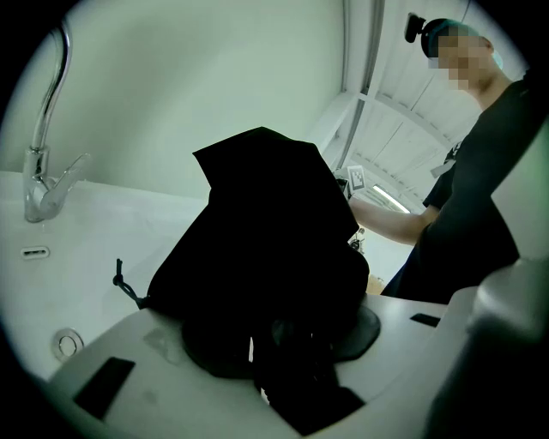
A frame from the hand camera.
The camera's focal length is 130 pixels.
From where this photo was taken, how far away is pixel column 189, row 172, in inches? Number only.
17.3

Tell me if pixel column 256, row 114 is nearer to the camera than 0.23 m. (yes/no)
No

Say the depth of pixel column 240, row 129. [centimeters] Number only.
51.5

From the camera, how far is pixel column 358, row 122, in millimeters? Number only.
1487

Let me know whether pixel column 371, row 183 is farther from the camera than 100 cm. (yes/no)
Yes

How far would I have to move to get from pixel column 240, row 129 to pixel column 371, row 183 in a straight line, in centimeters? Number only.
362.5

